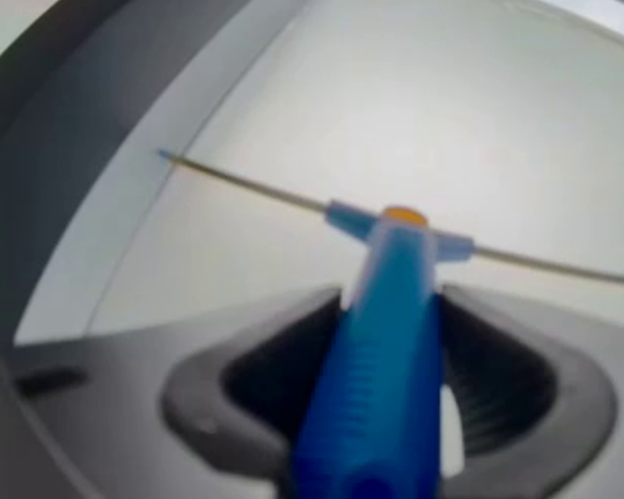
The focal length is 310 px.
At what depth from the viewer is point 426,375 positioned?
8.7 centimetres

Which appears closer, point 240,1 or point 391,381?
point 391,381

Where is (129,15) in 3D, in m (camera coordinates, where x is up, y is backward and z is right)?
(0.116, -0.131, -0.110)

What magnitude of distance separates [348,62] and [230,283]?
21.1 cm

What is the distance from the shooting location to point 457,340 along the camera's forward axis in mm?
92

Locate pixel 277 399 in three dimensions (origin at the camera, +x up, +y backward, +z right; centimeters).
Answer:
(-4.0, -8.7, -1.0)

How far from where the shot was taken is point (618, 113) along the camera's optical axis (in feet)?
0.636

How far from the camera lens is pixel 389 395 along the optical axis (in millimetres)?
81

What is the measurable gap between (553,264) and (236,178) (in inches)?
9.46

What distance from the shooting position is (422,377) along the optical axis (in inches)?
3.37

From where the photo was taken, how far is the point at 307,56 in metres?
0.252

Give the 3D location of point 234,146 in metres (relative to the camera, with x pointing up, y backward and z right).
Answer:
(0.078, -0.237, -0.064)

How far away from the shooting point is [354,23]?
257 mm

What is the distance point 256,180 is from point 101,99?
4.52 inches

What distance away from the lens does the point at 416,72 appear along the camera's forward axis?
0.765ft

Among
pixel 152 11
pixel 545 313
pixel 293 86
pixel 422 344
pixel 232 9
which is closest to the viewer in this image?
pixel 545 313

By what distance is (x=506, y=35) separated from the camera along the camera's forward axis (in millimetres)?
232

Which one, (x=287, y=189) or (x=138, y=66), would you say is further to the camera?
(x=287, y=189)

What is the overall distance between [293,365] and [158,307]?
15.8cm

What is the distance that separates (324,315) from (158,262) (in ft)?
0.541

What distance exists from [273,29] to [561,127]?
0.972ft

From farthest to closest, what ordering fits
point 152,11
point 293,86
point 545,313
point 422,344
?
point 293,86
point 152,11
point 422,344
point 545,313

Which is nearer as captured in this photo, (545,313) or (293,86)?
(545,313)
